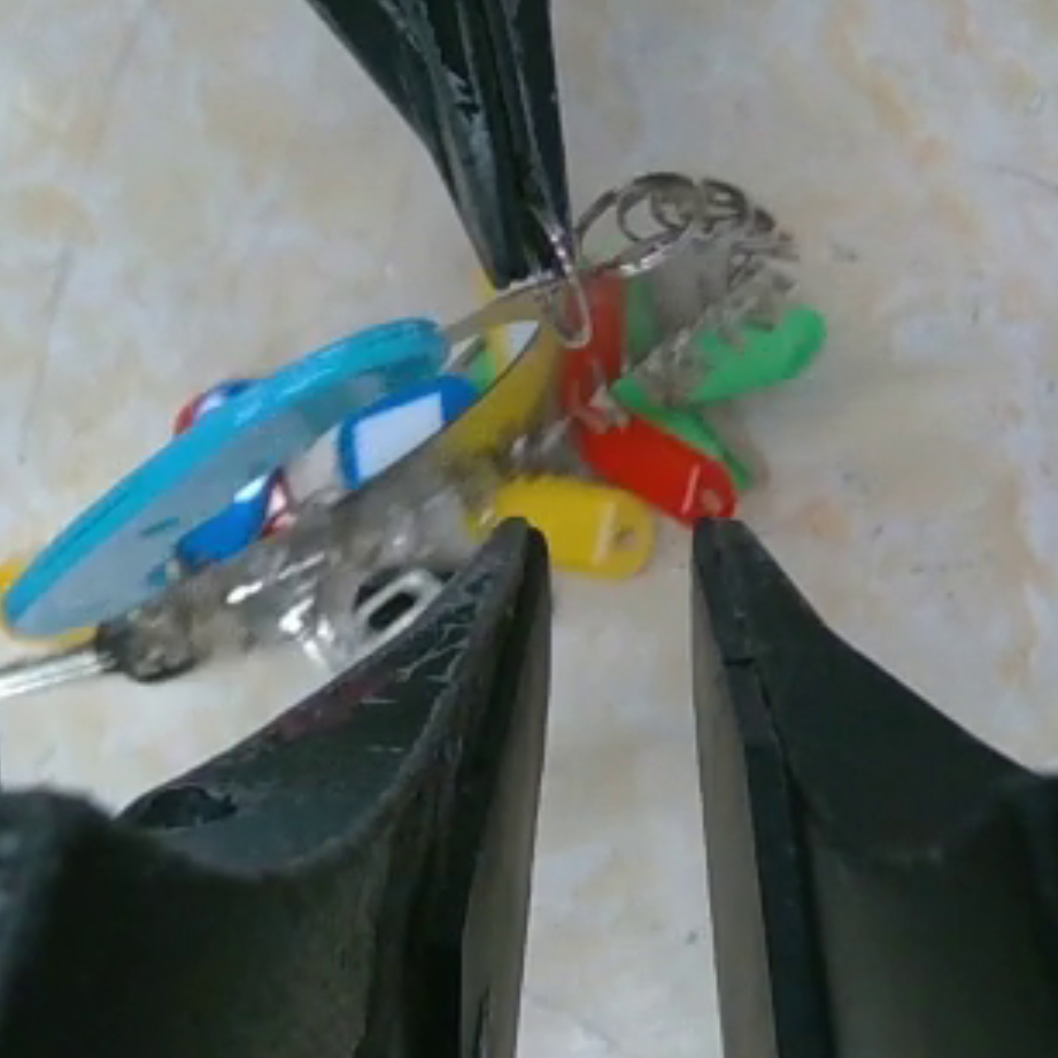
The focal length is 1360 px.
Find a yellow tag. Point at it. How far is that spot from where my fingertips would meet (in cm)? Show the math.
Where the fingertips would meet: pixel (627, 546), depth ~ 14.9 cm
Yellow tag: pixel (597, 525), depth ~ 32.5 cm
Forward = object depth - fingertip depth = 32.5 - 14.9 = 17.6 cm
Right of the fingertips ~ -1.2 cm
Down from the fingertips ~ 1.9 cm
Straight-line distance = sqrt(forward**2 + right**2 + down**2) = sqrt(17.6**2 + (-1.2)**2 + 1.9**2) = 17.7 cm
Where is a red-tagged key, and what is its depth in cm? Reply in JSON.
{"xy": [649, 463], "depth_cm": 32.5}
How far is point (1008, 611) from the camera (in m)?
0.34
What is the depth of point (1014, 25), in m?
0.37
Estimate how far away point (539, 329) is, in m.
0.22
